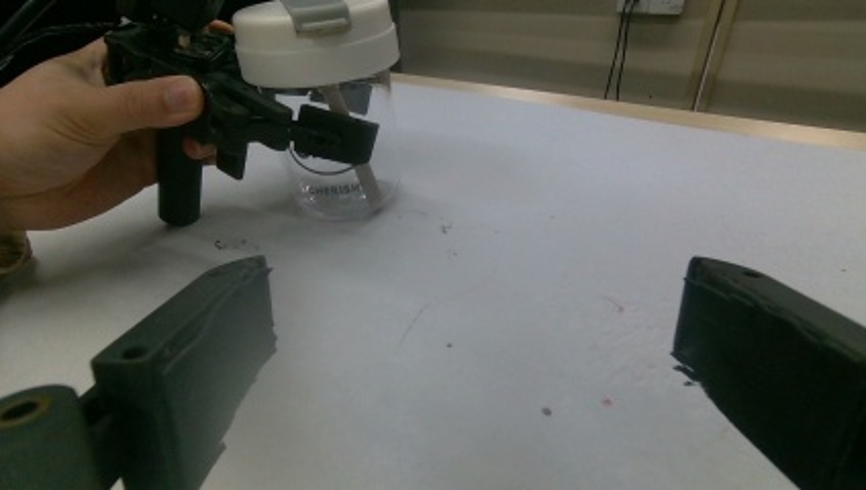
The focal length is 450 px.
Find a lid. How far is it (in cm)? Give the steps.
Position in the image: (325, 45)
Edge pixels: (235, 43), (397, 43)
Apparent span = 397 - 235 = 162 px
Real span ≈ 7.7 cm
Distance from the camera = focal length × real span / apparent span = 450 × 7.7 / 162 = 21.4 cm
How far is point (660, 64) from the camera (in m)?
1.289
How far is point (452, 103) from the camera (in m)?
0.439
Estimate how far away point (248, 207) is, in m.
0.291
